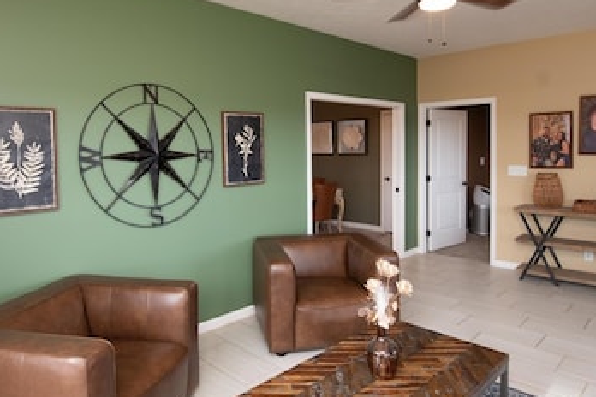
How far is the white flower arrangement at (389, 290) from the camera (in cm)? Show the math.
Opposite edges: (398, 265), (368, 323)
Physical span: about 29.9 cm
Apparent span = sqrt((398 - 368)^2 + (323 - 265)^2) = 65 px
Focal length: about 430 px
Distance = focal length * physical span / apparent span = 430 * 29.9 / 65 = 197.8 cm
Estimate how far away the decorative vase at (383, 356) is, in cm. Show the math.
Opposite edges: (382, 327), (379, 378)
Physical span: about 23.1 cm
Apparent span = sqrt((382 - 379)^2 + (378 - 327)^2) = 51 px
Distance = focal length * physical span / apparent span = 430 * 23.1 / 51 = 194.8 cm
